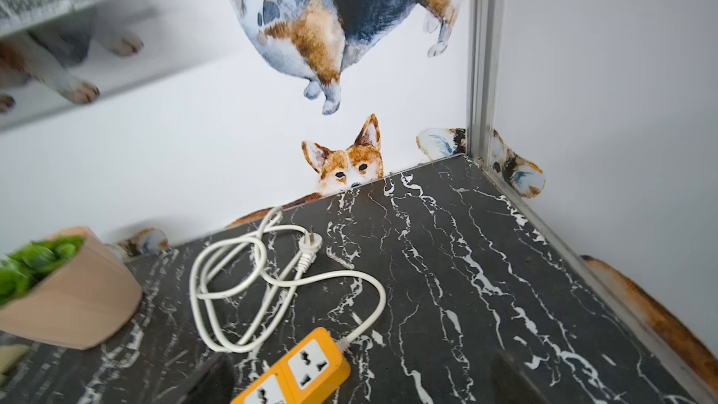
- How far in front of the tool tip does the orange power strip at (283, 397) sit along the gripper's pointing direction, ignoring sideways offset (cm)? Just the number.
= 9.1
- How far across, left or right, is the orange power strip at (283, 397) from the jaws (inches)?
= 3.0 left
